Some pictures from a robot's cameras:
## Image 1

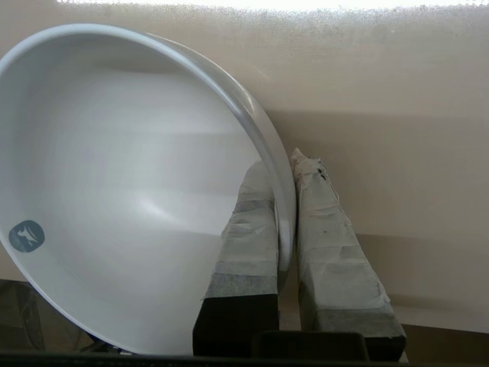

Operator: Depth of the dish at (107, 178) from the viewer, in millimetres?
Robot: ~226 mm
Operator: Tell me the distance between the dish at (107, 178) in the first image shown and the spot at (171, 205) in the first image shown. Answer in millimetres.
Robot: ~49 mm
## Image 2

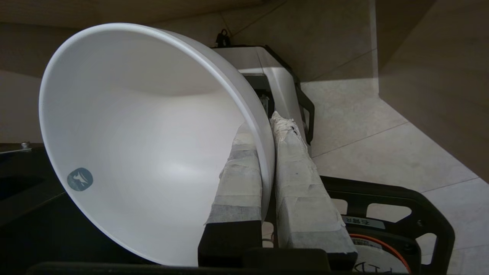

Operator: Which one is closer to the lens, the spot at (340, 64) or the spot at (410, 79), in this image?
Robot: the spot at (410, 79)
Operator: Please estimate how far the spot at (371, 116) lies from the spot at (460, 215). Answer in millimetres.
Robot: ~618 mm
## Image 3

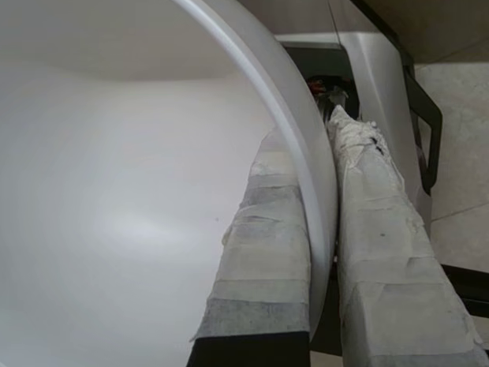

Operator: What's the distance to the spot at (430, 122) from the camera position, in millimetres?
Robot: ~872 mm
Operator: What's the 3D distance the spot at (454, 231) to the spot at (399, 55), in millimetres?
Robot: ~493 mm
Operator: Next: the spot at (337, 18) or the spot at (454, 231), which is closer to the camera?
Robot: the spot at (337, 18)
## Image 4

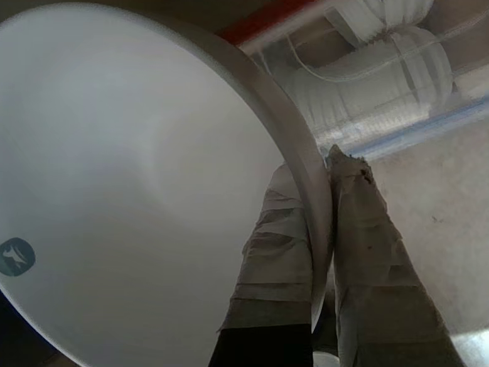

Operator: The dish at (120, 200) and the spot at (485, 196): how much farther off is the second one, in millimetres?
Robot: ~432 mm
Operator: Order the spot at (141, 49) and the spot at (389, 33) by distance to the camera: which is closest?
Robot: the spot at (141, 49)
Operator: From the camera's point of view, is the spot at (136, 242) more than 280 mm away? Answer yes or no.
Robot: no
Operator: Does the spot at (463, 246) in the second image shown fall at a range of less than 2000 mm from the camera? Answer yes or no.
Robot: yes
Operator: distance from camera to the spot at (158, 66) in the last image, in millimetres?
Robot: ~108 mm
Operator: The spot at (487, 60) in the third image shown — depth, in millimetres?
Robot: ~992 mm
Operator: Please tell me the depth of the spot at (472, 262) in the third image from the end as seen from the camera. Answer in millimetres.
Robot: ~1164 mm
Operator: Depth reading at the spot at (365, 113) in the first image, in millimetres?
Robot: ~218 mm
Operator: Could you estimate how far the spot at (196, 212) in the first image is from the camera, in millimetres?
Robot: ~248 mm
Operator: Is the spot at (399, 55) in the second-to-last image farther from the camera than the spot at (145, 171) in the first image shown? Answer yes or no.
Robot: yes
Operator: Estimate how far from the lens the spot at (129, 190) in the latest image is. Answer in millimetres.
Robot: ~134 mm
